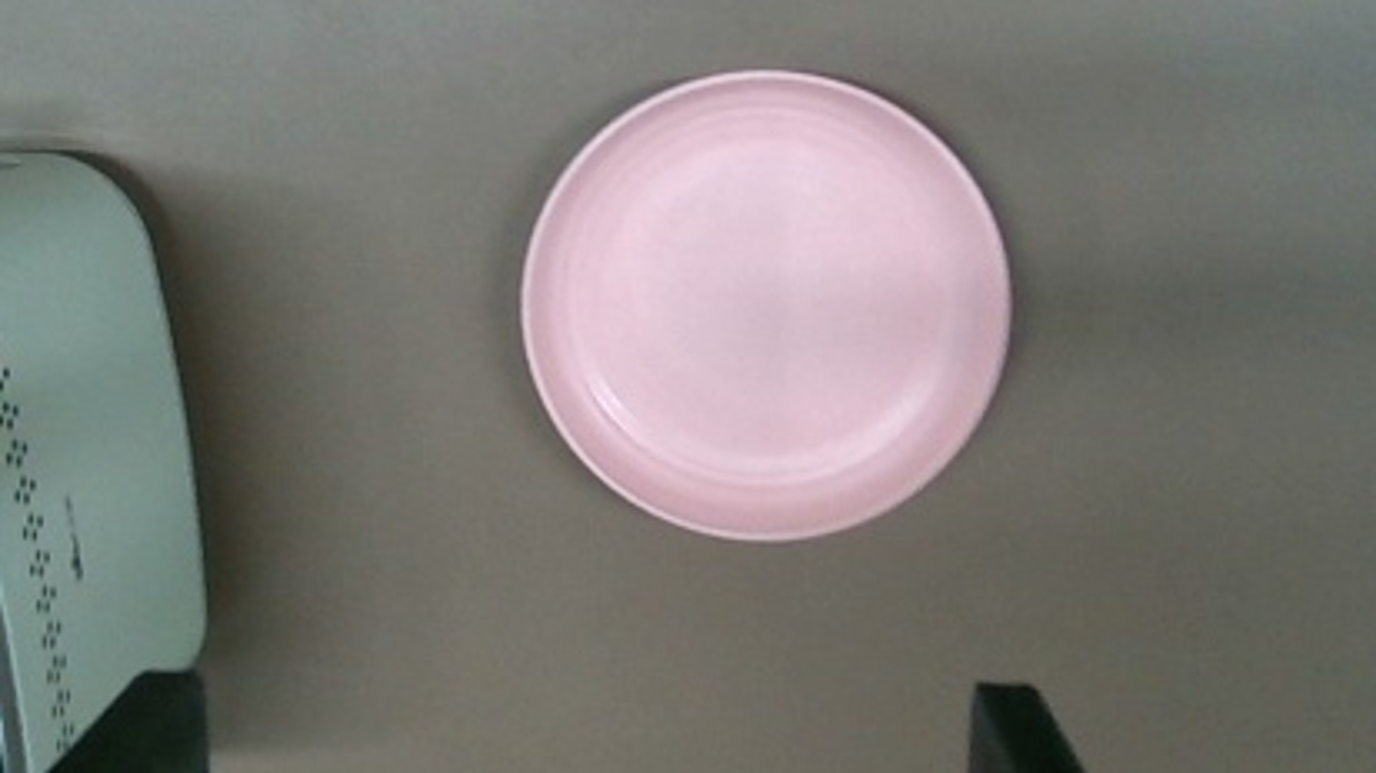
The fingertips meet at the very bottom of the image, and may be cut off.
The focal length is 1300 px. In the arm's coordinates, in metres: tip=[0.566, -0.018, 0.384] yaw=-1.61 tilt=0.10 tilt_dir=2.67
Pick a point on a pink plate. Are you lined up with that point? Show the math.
Pink plate: at (761, 304)
Spot straight below the gripper: (688, 245)
Error right in the image ≈ 0.031 m
Error up in the image ≈ -0.026 m
Image right, in the arm's axes = (cos(yaw), sin(yaw)) = (cos(-1.61), sin(-1.61)) = (-0.039, -0.999)
Image up, in the arm's axes = (-sin(yaw), cos(yaw)) = (0.999, -0.039)
Move = error right × image right + error up × image up = 0.031 × (-0.039, -0.999) + (-0.026) × (0.999, -0.039) = (-0.027, -0.030) m
Target = tip + move = (0.566, -0.018) + (-0.027, -0.030) = (0.539, -0.048) m
Length of the move = √((-0.027)² + (-0.030)²) = 0.040 m
Lined up (within 0.02 m)? 0.040 ≥ 0.02, so no
